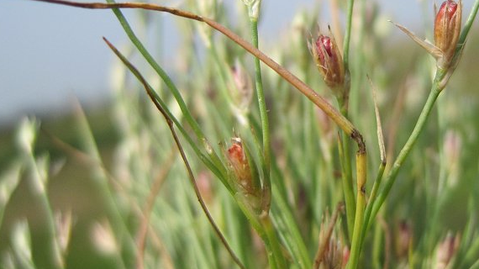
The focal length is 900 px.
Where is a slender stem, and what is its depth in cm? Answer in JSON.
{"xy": [262, 115], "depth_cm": 6.4}
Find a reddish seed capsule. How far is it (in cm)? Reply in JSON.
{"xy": [448, 28], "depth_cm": 6.5}
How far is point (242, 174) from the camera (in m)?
0.063
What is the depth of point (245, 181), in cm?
6.3
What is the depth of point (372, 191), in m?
0.066
